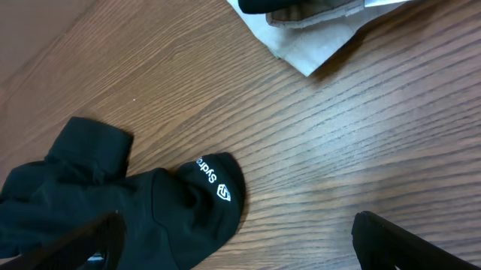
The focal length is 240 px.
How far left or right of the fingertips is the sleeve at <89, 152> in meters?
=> 0.220m left
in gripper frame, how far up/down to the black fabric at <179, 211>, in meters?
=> 0.109m down
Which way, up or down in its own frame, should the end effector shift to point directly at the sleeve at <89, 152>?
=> Down
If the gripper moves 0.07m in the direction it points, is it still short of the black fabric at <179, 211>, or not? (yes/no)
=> Yes
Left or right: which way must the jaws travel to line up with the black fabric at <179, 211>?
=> Left
